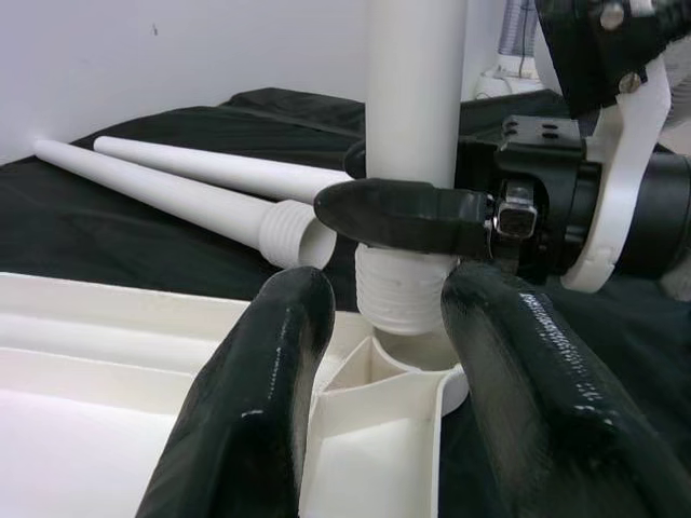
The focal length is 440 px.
* **point [293, 346] depth value:** 0.067 m
* **more distant: point [145, 203] or point [141, 119]:** Point [141, 119]
* **distance camera to point [13, 286]:** 0.285 m
